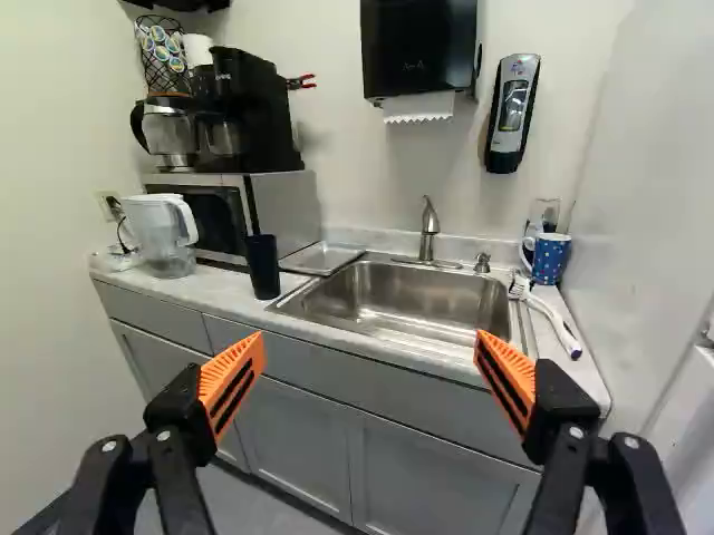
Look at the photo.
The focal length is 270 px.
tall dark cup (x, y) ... (264, 271)
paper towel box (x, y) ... (418, 46)
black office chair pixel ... Not in frame
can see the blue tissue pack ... 0
